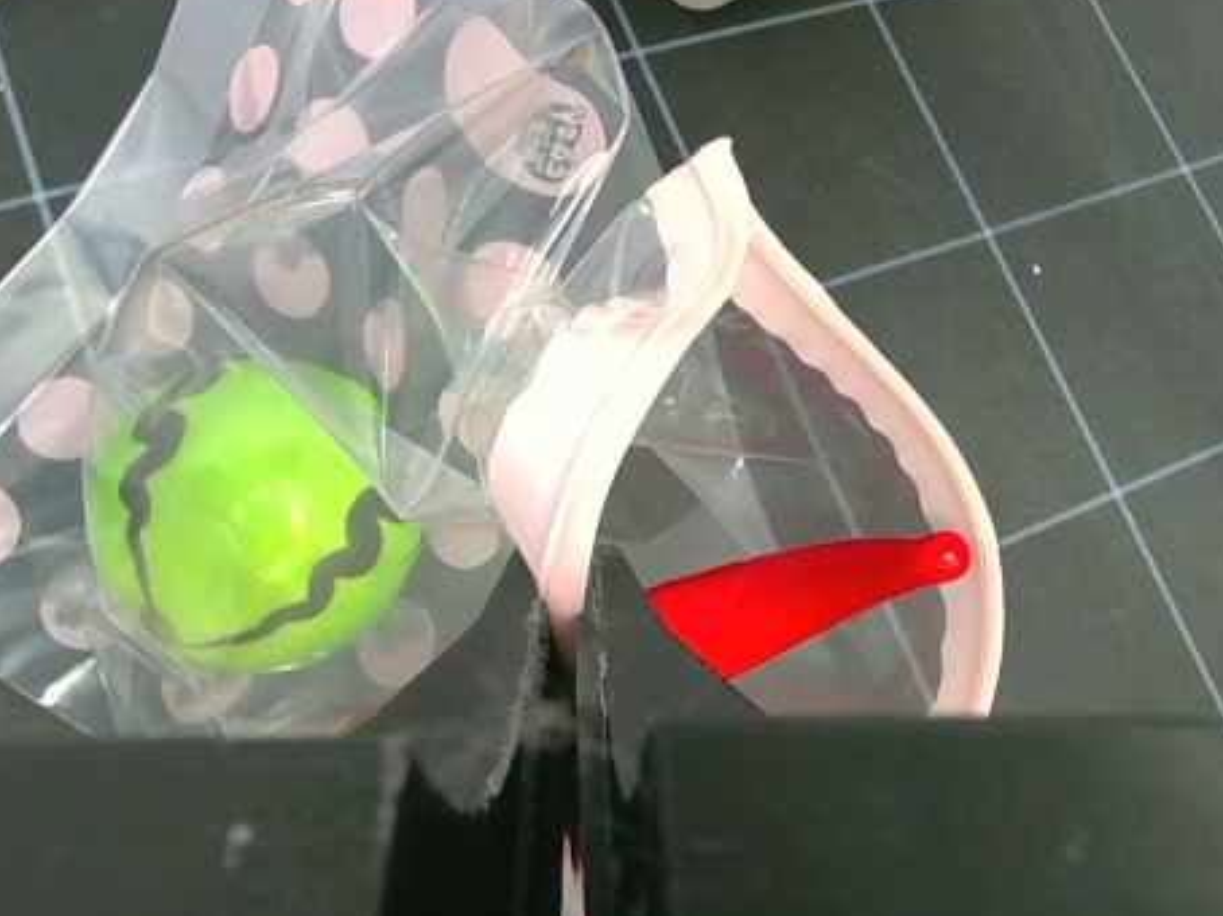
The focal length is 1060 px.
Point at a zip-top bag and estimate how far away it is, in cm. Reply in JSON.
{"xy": [311, 141], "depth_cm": 36.6}
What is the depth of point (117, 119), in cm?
34.3
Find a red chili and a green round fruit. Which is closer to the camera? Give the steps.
Red chili: pixel (809, 588), depth ≈ 21.9 cm
Green round fruit: pixel (259, 518), depth ≈ 31.2 cm
Comparison: 21.9 < 31.2
Answer: red chili
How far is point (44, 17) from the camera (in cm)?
34.7
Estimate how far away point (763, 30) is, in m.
0.41
